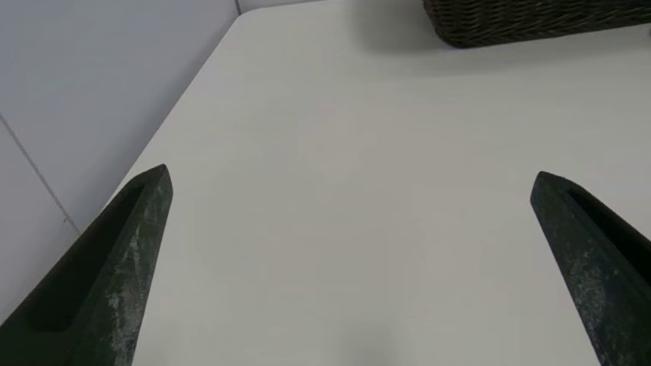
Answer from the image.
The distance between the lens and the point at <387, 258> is 26.5 cm.
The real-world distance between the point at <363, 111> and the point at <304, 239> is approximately 14.4 cm.
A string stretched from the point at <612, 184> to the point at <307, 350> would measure 19.7 cm.
